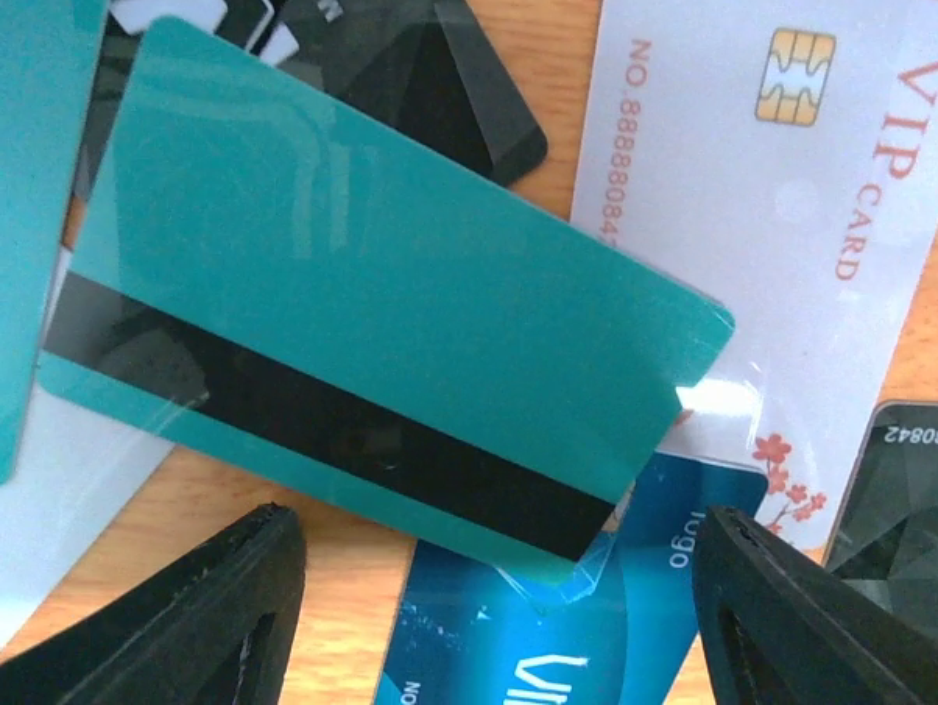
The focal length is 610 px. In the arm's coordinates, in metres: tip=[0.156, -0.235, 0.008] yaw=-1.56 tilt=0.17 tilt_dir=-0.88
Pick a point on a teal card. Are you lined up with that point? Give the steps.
Teal card: at (359, 323)
Where the gripper would land: (495, 531)
Error right in the picture ~ -0.020 m
Error up in the picture ~ 0.035 m
Picture right, in the arm's axes = (cos(yaw), sin(yaw)) = (cos(-1.56), sin(-1.56)) = (0.011, -1.000)
Picture up, in the arm's axes = (-sin(yaw), cos(yaw)) = (1.000, 0.011)
Move = error right * picture right + error up * picture up = -0.020 * (0.011, -1.000) + 0.035 * (1.000, 0.011) = (0.035, 0.020) m
New position = tip + move = (0.156, -0.235) + (0.035, 0.020) = (0.191, -0.215) m
Distance to move = sqrt(0.035**2 + 0.020**2) = 0.040 m
Lined up (within 0.02 m)? 0.040 >= 0.02, so no
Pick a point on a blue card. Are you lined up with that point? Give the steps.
Blue card: at (483, 635)
Where the gripper would land: (495, 531)
Error right in the picture ~ -0.002 m
Error up in the picture ~ -0.022 m
Picture right, in the arm's axes = (cos(yaw), sin(yaw)) = (cos(-1.56), sin(-1.56)) = (0.011, -1.000)
Picture up, in the arm's axes = (-sin(yaw), cos(yaw)) = (1.000, 0.011)
Move = error right * picture right + error up * picture up = -0.002 * (0.011, -1.000) + (-0.022) * (1.000, 0.011) = (-0.022, 0.002) m
New position = tip + move = (0.156, -0.235) + (-0.022, 0.002) = (0.134, -0.233) m
Distance to move = sqrt((-0.022)**2 + 0.002**2) = 0.022 m
Lined up (within 0.02 m)? 0.022 >= 0.02, so no
